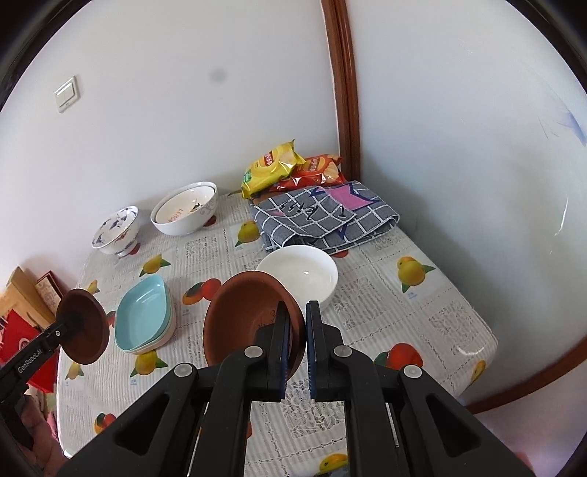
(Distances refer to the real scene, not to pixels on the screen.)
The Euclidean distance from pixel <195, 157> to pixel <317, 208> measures 40cm.
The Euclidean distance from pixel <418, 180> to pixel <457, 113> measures 21cm.
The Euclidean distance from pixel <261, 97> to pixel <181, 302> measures 56cm.
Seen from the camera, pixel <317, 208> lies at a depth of 47cm.
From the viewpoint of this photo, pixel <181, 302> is 38cm away.
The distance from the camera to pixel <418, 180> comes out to 49cm.
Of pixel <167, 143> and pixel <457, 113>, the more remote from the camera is pixel <167, 143>.
